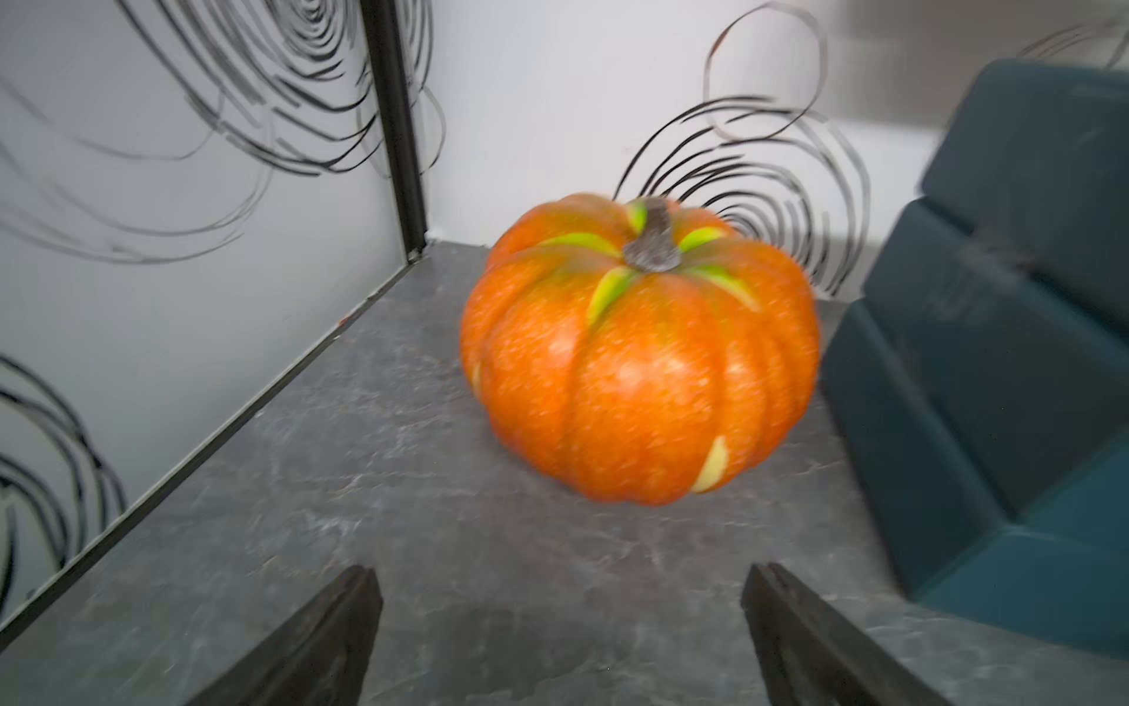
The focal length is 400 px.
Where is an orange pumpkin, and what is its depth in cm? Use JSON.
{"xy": [635, 360], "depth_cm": 18.1}
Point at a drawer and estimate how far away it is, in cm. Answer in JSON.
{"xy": [1007, 366], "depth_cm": 18.2}
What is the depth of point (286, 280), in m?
0.385
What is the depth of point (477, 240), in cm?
58.3
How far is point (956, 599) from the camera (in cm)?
20.6
